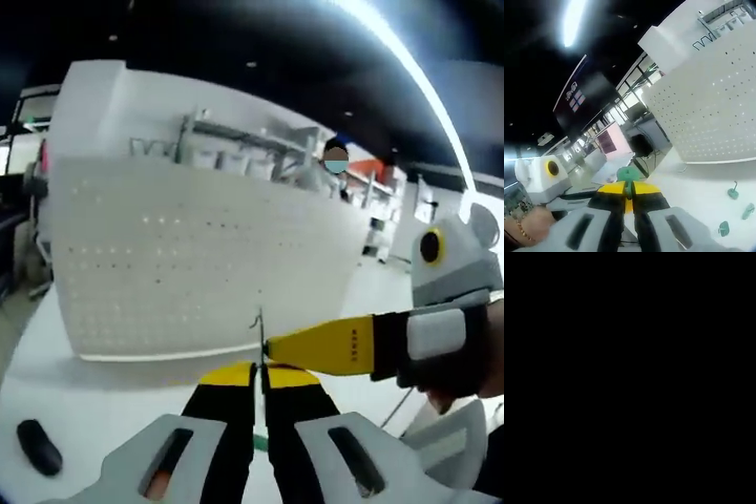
Input: Find the difference in distance from the camera, the point at [634, 139] versus the point at [568, 55].
Output: 1.0 meters
Input: The point at [596, 85] further away than the point at [672, 43]? (Y/N)
Output: N
Input: camera to the point at [662, 190] distance pls
Output: 0.4 meters
Input: What is the depth value of the point at [655, 130]?
Output: 2.7 meters
Input: How far does the camera sit from the point at [638, 137]?
Output: 2.7 meters
